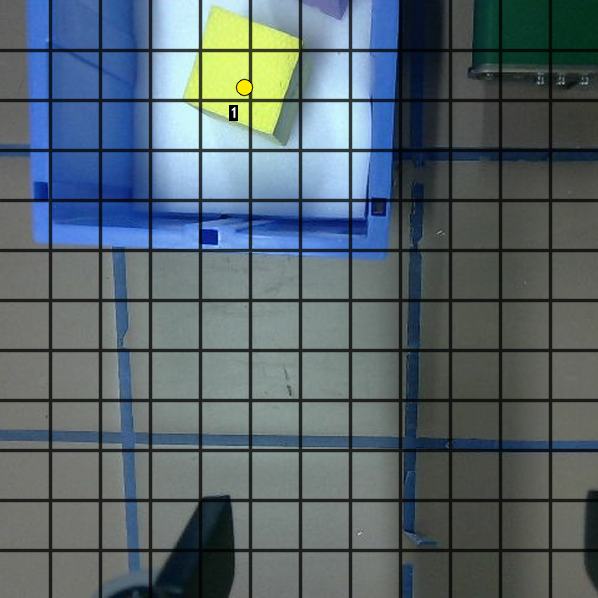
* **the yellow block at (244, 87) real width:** 60 millimetres
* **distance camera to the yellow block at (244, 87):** 359 millimetres
